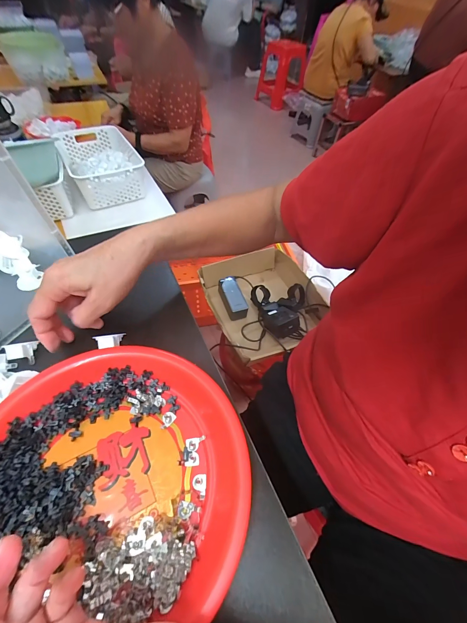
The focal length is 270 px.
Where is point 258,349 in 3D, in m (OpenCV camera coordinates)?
(0.067, 0.103, 0.740)

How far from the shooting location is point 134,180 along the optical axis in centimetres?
84.7

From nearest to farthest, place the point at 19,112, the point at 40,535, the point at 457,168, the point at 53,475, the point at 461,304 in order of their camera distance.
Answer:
the point at 457,168 < the point at 461,304 < the point at 40,535 < the point at 53,475 < the point at 19,112

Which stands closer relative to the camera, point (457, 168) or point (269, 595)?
point (457, 168)

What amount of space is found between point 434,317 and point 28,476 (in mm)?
344

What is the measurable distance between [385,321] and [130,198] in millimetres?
883

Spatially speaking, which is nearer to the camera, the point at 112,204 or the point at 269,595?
the point at 269,595

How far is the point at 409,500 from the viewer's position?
10.81 inches

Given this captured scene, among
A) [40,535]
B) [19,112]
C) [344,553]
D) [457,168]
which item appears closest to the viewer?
[457,168]

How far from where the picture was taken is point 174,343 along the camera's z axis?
1.061 feet

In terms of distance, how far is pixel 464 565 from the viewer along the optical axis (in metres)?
0.288

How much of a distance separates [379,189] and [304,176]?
0.097 m

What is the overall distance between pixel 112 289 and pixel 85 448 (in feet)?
0.482

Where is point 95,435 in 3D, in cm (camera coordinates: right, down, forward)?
(-12.8, 11.5, 25.3)

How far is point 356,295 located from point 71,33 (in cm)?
258.6

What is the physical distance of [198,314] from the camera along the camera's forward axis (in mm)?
1180

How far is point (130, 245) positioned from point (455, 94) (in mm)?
261

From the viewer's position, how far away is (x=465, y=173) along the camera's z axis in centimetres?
15.7

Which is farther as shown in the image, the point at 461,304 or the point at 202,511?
the point at 202,511

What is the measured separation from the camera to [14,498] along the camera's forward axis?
217 millimetres

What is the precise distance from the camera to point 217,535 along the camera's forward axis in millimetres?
213

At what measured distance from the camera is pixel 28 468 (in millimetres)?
230

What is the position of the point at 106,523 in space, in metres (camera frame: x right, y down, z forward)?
(-0.101, 0.167, 0.216)
